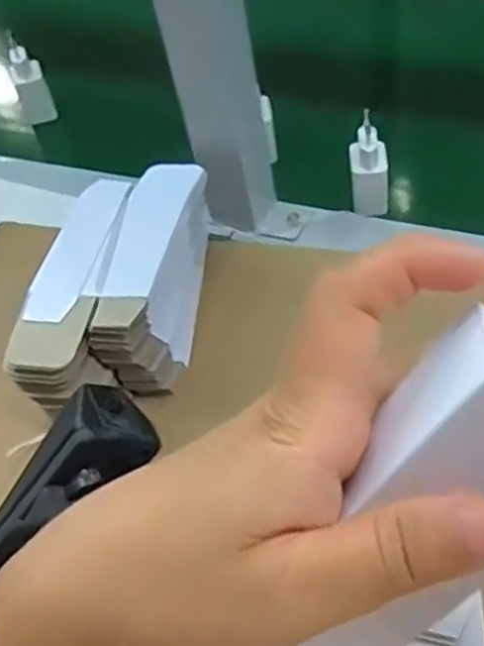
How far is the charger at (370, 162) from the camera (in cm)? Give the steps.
Endpoints: (365, 108), (375, 216)
Actual size ≈ 8.5 cm
Apparent size = √((375 - 365)² + (216 - 108)²) = 108 px
Focal length ≈ 710 px
Depth = focal length · actual size / apparent size = 710 · 8.5 / 108 = 55.9 cm
